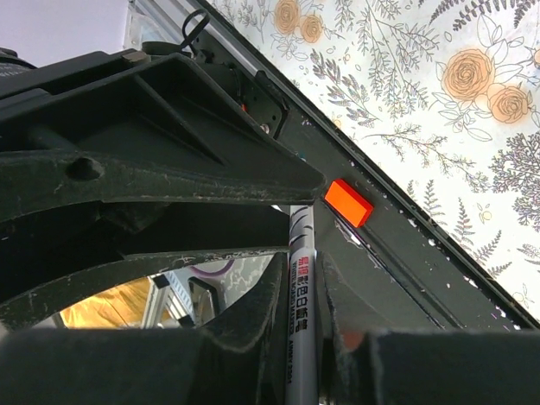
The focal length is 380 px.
Q1. Tell me how far the end effector's fingertips are from the white marker @ column 302, row 393.
A1. ~6.5 cm

